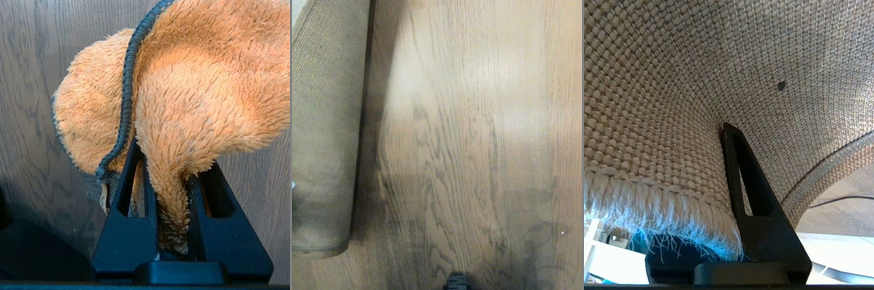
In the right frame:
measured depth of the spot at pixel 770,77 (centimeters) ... 12.8
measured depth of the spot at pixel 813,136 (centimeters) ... 16.0
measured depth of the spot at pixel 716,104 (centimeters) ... 12.2
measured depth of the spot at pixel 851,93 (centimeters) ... 15.0
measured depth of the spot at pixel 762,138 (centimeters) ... 14.5
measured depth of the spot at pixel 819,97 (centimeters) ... 14.5
